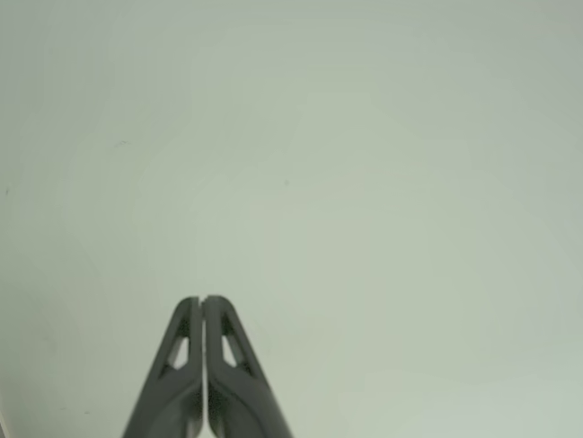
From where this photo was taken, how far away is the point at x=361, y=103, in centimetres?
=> 61.8
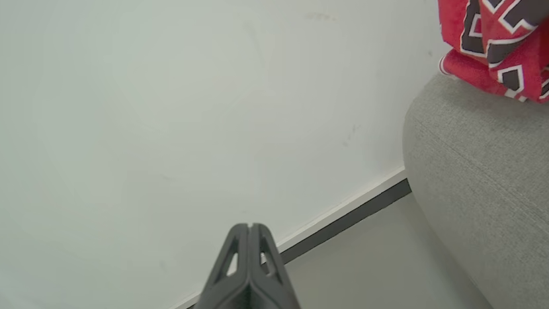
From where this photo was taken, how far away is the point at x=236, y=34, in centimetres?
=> 58.1
